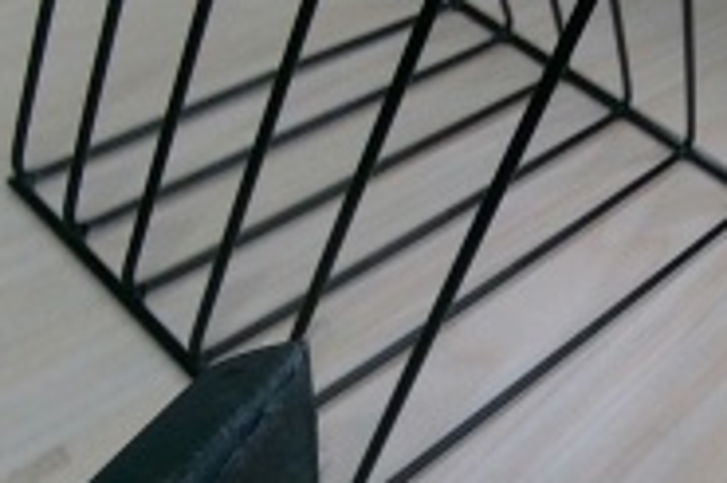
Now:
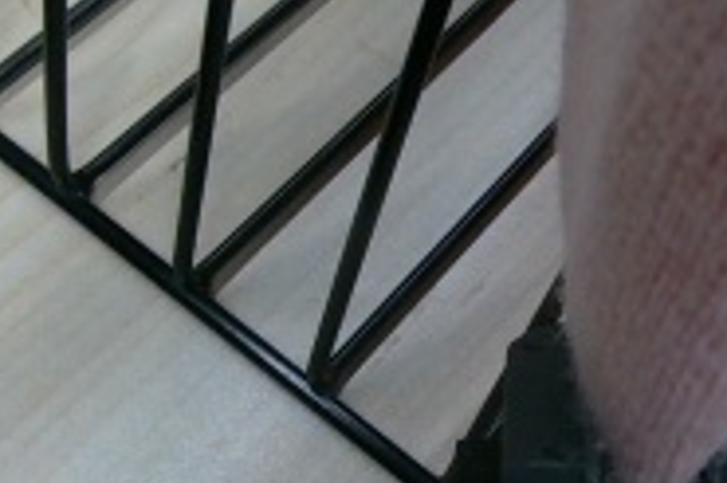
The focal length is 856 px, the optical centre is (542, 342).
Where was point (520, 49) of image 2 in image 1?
[399, 196]
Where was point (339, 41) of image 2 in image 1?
[279, 177]
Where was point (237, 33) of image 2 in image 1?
[213, 165]
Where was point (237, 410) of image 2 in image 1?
[139, 372]
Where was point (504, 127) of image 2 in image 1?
[375, 238]
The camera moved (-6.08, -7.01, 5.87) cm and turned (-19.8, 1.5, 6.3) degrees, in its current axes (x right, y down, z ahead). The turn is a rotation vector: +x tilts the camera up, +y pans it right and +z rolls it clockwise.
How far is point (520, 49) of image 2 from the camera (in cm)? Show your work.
In image 1: (399, 196)
Lens distortion: small
Corrected for the turn = (399, 196) rotated by (19.8, -1.5, -6.3) degrees = (321, -121)
Shift in x = 321 - 520 = -199 px
Pixels from centre = 321 - 542 = -221 px
Depth = (focal length * move right - pixels from centre * move ahead) / shift = (856 * (-6.08) - (-221) * 5.87) / (-199) = (-5204.48 - (-1297.27)) / (-199) = -3907.21 / (-199) = 19.6 cm
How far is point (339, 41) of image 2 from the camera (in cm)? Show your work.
In image 1: (279, 177)
Lens distortion: small
Corrected for the turn = (279, 177) rotated by (19.8, -1.5, -6.3) degrees = (180, -131)
Shift in y = -131 - 41 = -172 px
Pixels from centre = -131 - 342 = -473 px
Depth = (focal length * move down - pixels from centre * move ahead) / shift = (856 * (-7.01) - (-473) * 5.87) / (-172) = (-6000.56 - (-2776.51)) / (-172) = -3224.05 / (-172) = 18.7 cm
